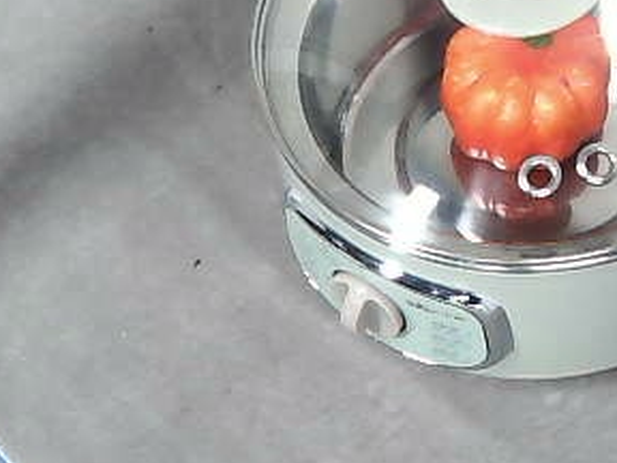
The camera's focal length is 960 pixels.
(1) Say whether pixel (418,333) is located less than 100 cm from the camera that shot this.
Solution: yes
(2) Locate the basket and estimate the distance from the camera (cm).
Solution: I can't tell, because I don't see any basket.
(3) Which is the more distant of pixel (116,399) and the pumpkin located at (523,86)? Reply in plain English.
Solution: Pixel (116,399) is farther.
